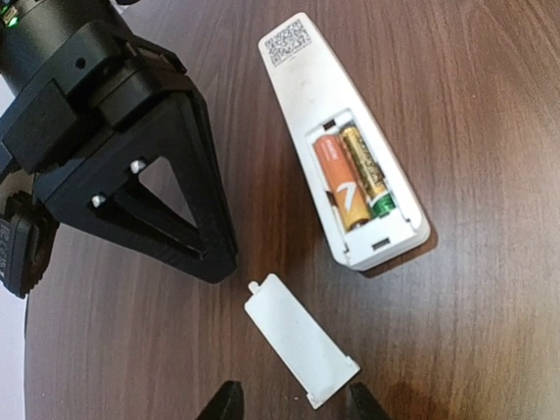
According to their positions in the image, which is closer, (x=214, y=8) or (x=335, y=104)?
(x=335, y=104)

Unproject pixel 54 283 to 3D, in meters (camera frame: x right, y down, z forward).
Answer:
(-0.283, 0.088, 0.339)

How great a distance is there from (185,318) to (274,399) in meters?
0.075

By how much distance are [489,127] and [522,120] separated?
0.015 metres

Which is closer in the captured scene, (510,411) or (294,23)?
(510,411)

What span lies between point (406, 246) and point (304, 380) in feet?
0.237

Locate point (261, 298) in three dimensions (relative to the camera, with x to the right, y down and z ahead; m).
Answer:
(-0.009, 0.042, 0.154)

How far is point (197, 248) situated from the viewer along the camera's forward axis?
0.140 m

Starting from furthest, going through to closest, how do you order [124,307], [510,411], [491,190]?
[124,307]
[491,190]
[510,411]

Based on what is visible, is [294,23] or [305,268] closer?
[305,268]

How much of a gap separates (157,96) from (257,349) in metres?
0.119

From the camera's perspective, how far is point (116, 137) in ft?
0.326

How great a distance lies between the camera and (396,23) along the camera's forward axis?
15.6cm

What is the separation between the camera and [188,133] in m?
0.106

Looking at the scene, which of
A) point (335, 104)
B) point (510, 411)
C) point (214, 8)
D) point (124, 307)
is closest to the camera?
point (510, 411)

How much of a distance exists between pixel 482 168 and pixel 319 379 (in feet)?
0.358

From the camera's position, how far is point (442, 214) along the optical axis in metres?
0.118

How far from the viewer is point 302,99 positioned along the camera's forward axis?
0.489ft

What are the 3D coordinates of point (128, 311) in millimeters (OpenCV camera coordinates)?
(-113, 75, 220)

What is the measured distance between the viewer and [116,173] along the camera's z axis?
0.105 m

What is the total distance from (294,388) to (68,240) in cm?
33.5

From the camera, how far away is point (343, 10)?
183 millimetres

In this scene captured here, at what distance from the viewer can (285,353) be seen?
5.45 inches
